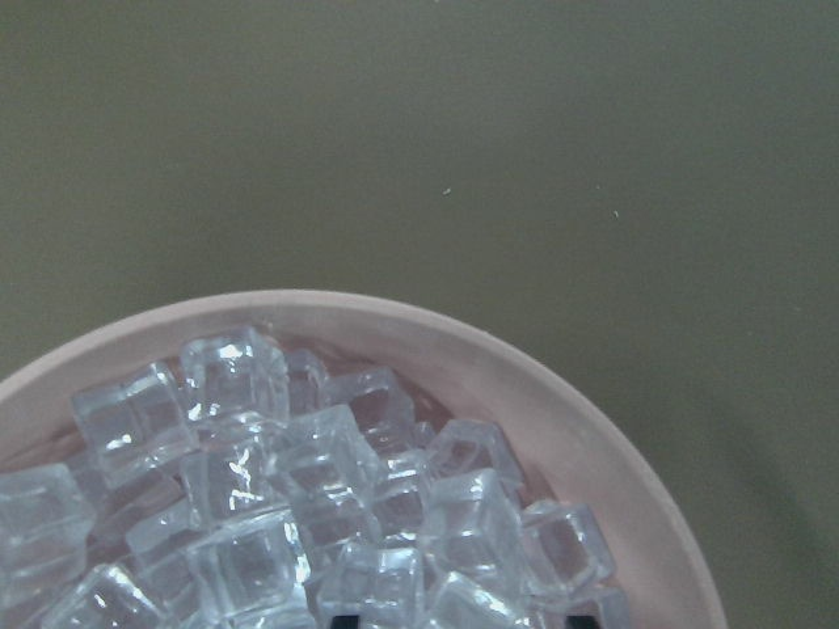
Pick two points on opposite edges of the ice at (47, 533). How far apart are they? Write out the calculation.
Actual size ≈ 3.0 cm
Endpoints: (47, 465), (47, 587)
Size in the image = 587 − 465 = 122 px
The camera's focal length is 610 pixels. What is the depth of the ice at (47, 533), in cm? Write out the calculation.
Distance from the camera = focal length × actual size ÷ size in the image = 610 × 3.0 ÷ 122 = 15.0 cm
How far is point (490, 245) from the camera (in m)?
0.243
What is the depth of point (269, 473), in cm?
16.4
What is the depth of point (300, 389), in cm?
16.8
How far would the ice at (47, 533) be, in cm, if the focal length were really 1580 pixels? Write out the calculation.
Distance from the camera = focal length × actual size ÷ size in the image = 1580 × 3.0 ÷ 122 = 38.9 cm
